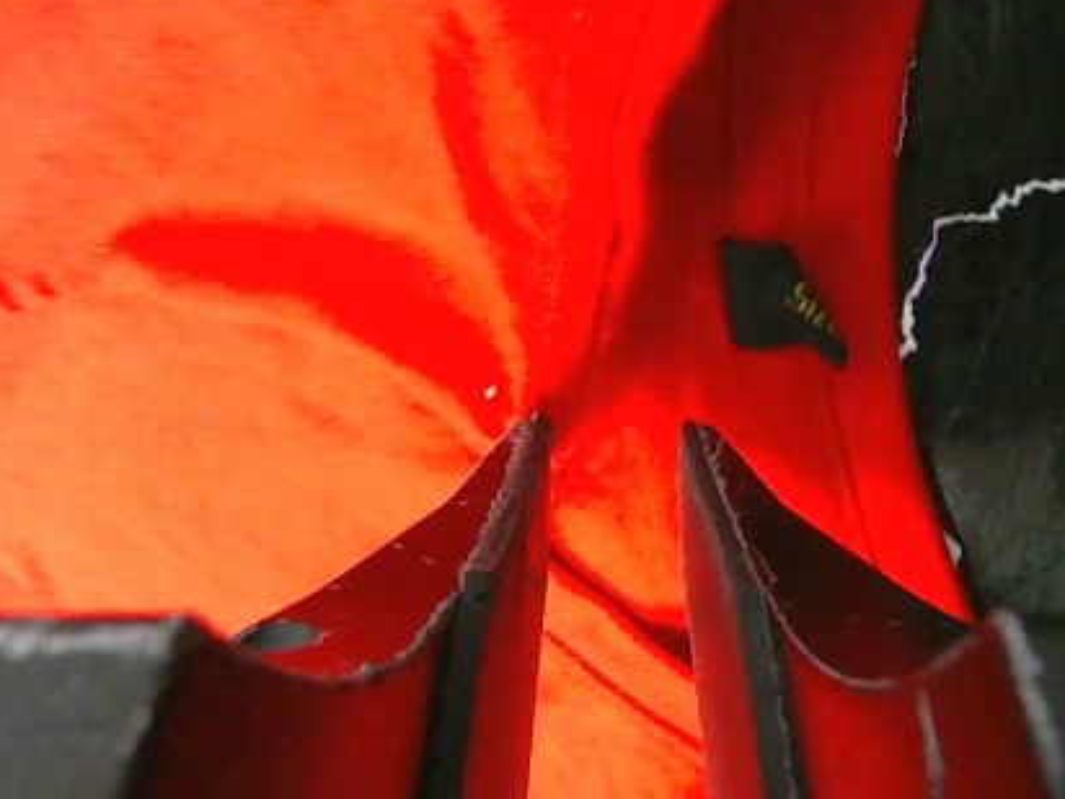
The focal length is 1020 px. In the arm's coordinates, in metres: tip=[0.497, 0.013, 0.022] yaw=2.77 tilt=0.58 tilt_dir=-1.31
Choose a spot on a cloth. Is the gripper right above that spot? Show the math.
Cloth: pixel (293, 120)
Where the gripper would land: (626, 425)
Offset right in the picture ~ -0.055 m
Offset up in the picture ~ 0.043 m
Picture right, in the arm's axes = (cos(yaw), sin(yaw)) = (cos(2.77), sin(2.77)) = (-0.932, 0.363)
Picture up, in the arm's axes = (-sin(yaw), cos(yaw)) = (-0.363, -0.932)
Move = offset right * picture right + offset up * picture up = -0.055 * (-0.932, 0.363) + 0.043 * (-0.363, -0.932) = (0.036, -0.060) m
Target = tip + move = (0.497, 0.013) + (0.036, -0.060) = (0.533, -0.047) m
Distance to move = sqrt(0.036**2 + (-0.060)**2) = 0.070 m
Lined up (within 0.02 m)? 0.070 >= 0.02, so no
